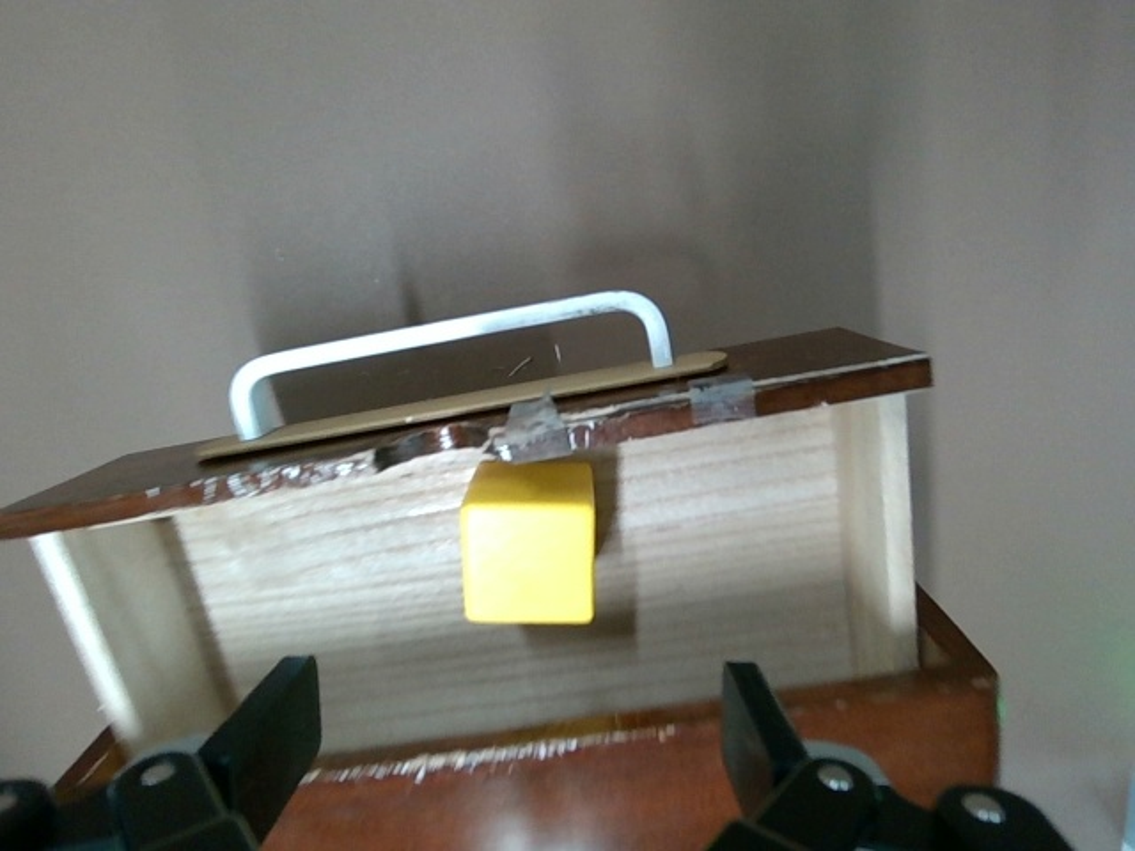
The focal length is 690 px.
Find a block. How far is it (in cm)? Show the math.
Pixel: (525, 513)
Opposite edges: (461, 542), (594, 542)
Size in the image = 594 - 461 = 133 px
Physical size ≈ 4.8 cm
Depth = focal length × physical size / size in the image = 690 × 4.8 / 133 = 24.9 cm
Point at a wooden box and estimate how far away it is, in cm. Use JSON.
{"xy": [754, 488], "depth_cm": 29.4}
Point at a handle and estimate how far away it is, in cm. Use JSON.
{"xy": [250, 406], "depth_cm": 25.6}
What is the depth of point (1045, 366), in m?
0.399
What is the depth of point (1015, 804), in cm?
9.7
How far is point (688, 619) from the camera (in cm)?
31.2
